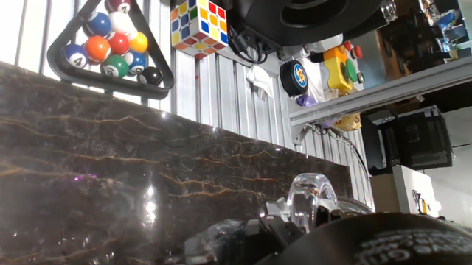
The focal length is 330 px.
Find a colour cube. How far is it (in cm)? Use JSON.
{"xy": [199, 26], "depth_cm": 42.3}
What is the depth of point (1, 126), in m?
0.268
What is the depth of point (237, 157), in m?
0.504
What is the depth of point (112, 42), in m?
0.359
